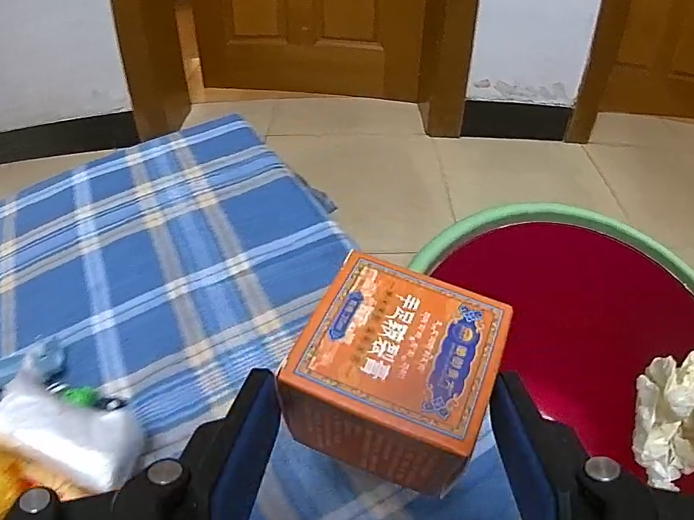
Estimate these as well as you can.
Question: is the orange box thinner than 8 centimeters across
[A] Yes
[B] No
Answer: A

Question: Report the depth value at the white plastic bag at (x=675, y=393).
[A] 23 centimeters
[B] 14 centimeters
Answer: B

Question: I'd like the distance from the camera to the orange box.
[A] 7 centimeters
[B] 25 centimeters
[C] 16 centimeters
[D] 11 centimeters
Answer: D

